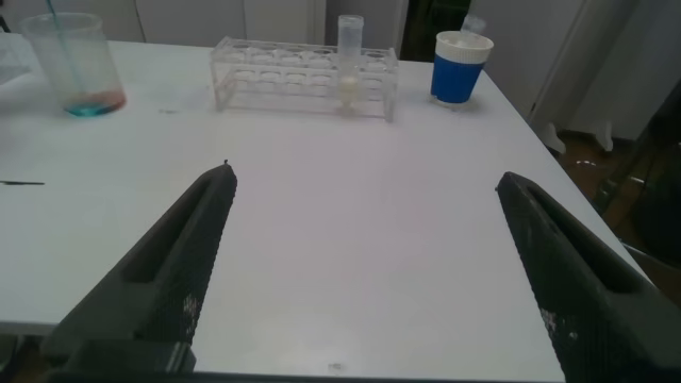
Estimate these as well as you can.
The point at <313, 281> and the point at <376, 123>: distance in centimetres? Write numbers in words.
Twenty-six centimetres.
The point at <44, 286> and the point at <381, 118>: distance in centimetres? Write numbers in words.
Thirty-nine centimetres.
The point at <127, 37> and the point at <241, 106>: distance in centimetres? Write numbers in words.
One hundred eighteen centimetres.
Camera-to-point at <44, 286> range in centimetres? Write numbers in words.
Twenty-five centimetres.
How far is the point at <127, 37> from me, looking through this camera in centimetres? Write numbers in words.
One hundred thirty-one centimetres.
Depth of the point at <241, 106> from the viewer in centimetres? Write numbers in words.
Forty-eight centimetres.
